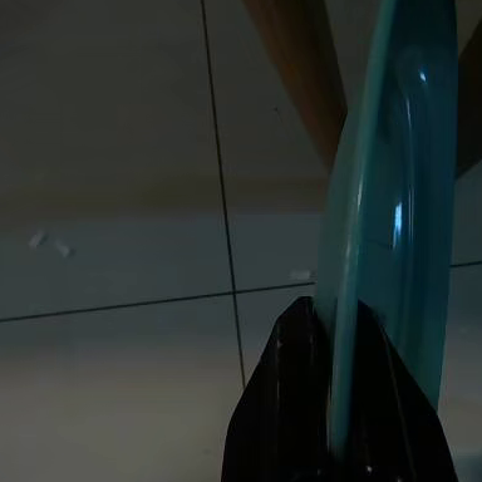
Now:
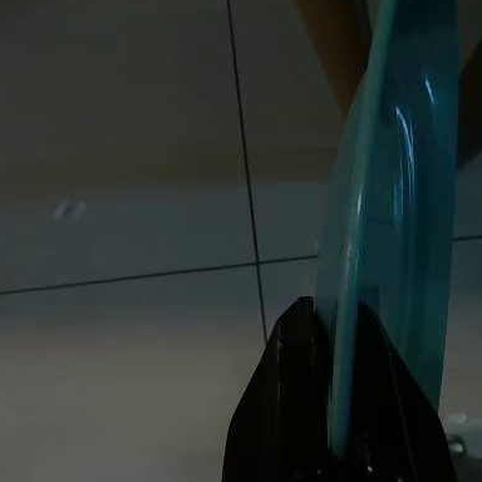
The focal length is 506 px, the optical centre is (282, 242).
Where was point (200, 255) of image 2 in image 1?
[178, 285]
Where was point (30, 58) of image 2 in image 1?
[13, 89]
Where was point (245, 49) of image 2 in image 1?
[223, 83]
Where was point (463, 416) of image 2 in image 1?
hidden
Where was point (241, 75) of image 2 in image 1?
[220, 109]
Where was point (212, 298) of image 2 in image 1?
[190, 327]
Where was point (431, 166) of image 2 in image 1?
moved
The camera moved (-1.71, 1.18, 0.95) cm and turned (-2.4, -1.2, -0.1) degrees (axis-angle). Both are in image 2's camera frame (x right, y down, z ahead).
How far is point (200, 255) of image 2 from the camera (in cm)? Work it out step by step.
Same point in image 1: (178, 285)
Lens distortion: small
With the camera's turn undone = (178, 285) rotated by (2.4, 1.2, 0.1) degrees = (189, 263)
Parallax in x = 189 - 200 = -11 px
Pixels from centre = 189 - 282 = -93 px
Depth = (focal length × move right - pixels from centre × move ahead) / parallax = (506 × (-1.71) - (-93) × 0.95) / (-11) = (-865.26 - (-88.35)) / (-11) = -776.91 / (-11) = 70.6 cm
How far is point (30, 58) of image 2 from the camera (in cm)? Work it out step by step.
Same point in image 1: (13, 89)
Lens distortion: small
With the camera's turn undone = (13, 89) rotated by (2.4, 1.2, 0.1) degrees = (23, 67)
Parallax in y = 67 - 58 = 9 px, too small to triangulate
Depth ≈ 84.6 cm
